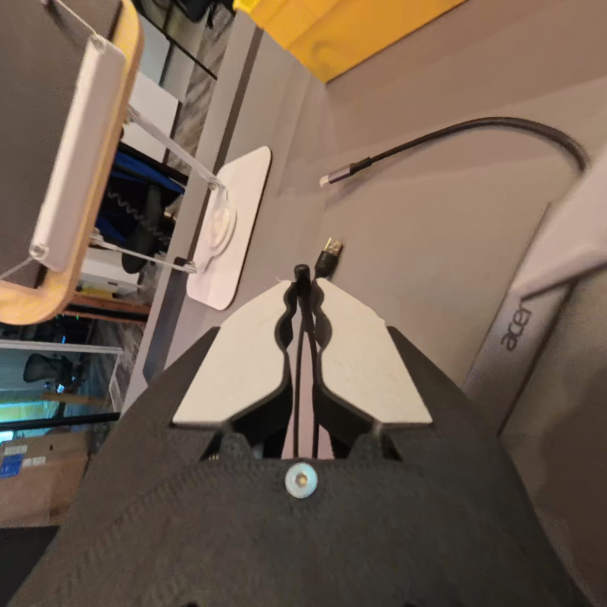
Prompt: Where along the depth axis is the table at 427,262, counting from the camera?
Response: 6.4 inches

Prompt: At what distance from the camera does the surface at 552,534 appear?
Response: 4.1 inches

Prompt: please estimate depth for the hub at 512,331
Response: 4.7 inches

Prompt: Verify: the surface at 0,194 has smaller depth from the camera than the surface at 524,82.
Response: nope

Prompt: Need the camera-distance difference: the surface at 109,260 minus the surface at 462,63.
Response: 131.1 inches

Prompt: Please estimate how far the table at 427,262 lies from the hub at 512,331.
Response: 2.4 inches

